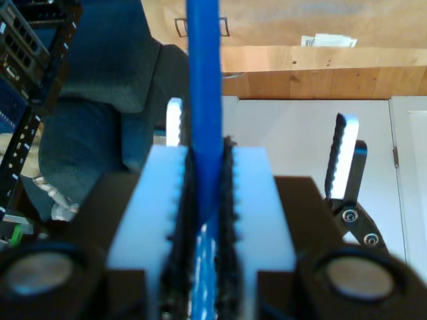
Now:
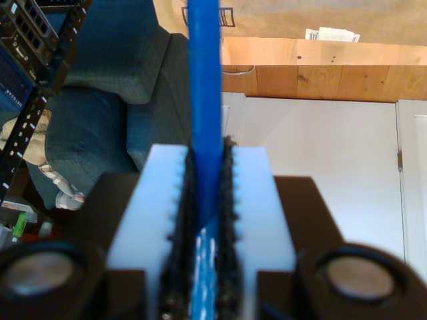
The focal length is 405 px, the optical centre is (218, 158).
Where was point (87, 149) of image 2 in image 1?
[82, 162]
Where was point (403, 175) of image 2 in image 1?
[400, 171]
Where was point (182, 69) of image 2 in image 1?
[174, 75]
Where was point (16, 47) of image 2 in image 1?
[6, 67]
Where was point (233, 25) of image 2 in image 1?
[227, 35]
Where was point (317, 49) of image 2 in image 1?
[312, 54]
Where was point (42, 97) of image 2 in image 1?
[35, 115]
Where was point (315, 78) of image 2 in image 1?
[307, 78]
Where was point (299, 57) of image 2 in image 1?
[295, 62]
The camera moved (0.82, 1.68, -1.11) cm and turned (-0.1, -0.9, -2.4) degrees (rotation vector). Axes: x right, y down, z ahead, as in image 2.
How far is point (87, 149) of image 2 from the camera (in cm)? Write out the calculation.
In image 1: (82, 162)
Lens distortion: small
Corrected for the turn = (82, 162) rotated by (0.1, 0.9, 2.4) degrees = (89, 156)
Shift in y = 156 − 149 = 7 px, too small to triangulate
Estimated depth ≈ 110.9 cm
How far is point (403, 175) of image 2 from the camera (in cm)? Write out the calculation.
In image 1: (400, 171)
Lens distortion: small
Corrected for the turn = (400, 171) rotated by (0.1, 0.9, 2.4) degrees = (407, 178)
Shift in x = 407 − 403 = 4 px, too small to triangulate
Estimated depth ≈ 179.8 cm
